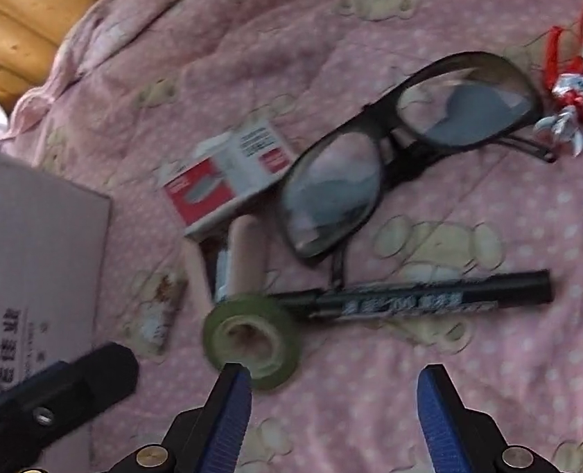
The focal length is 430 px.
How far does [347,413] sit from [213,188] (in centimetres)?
12.7

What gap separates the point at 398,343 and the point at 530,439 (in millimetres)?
70

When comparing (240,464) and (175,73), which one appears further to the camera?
(175,73)

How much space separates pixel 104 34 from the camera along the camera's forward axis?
36.8 cm

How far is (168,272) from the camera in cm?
26.6

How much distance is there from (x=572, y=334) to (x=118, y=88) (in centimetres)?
39.9

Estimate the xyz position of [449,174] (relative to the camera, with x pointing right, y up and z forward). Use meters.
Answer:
(0.071, 0.029, 0.184)

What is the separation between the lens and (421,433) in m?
0.157

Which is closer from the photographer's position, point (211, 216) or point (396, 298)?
point (396, 298)

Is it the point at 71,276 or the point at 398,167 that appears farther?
the point at 71,276

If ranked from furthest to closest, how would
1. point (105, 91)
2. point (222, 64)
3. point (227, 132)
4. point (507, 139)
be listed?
point (105, 91), point (222, 64), point (227, 132), point (507, 139)

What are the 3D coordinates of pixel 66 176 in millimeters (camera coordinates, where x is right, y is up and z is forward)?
(-231, 64, 393)

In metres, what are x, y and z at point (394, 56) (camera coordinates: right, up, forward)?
(0.055, 0.100, 0.216)

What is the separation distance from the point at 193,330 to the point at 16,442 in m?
0.156

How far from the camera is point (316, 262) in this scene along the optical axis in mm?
200

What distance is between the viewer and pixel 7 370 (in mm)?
228

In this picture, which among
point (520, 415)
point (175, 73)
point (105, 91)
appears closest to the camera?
point (520, 415)

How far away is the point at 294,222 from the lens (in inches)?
8.05

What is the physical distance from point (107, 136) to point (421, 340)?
31.1 centimetres

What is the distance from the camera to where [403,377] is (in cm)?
16.9

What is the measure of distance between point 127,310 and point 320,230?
164 mm

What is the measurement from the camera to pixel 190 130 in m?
0.296

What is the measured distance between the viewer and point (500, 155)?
173mm
